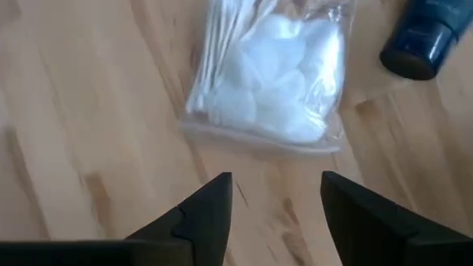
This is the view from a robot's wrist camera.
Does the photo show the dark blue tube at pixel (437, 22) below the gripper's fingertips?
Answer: no
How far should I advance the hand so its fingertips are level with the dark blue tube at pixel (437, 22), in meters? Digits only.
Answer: 0.041
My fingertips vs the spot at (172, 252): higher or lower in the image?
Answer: higher
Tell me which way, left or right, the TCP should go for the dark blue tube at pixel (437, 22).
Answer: right
